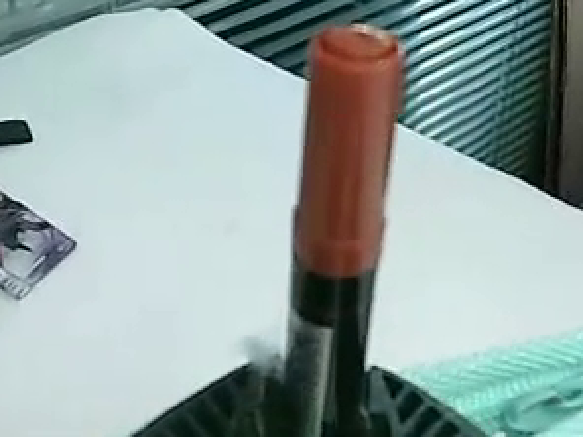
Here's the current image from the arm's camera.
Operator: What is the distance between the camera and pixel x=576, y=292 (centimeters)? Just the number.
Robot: 46.5
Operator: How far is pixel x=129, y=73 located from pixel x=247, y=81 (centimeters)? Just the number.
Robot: 8.8
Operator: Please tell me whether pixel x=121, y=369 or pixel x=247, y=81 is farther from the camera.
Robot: pixel x=247, y=81
